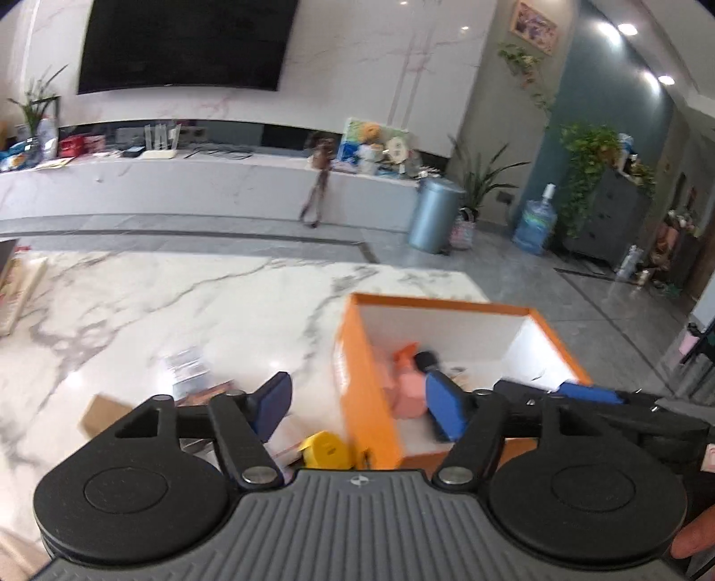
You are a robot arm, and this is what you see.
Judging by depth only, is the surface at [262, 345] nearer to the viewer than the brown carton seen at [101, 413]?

no

